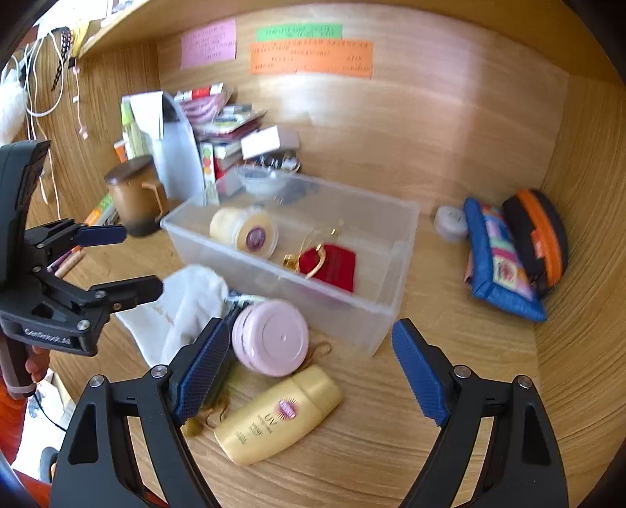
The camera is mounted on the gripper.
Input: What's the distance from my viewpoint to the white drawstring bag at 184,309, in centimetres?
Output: 18.4 centimetres.
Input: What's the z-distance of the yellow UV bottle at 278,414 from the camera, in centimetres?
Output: 15.1 centimetres.
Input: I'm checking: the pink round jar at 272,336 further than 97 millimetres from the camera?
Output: Yes.
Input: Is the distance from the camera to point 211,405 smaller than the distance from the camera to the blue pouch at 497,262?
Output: Yes.
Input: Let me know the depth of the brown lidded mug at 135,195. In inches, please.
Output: 11.0 inches.
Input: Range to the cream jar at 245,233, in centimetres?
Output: 25.0 centimetres.
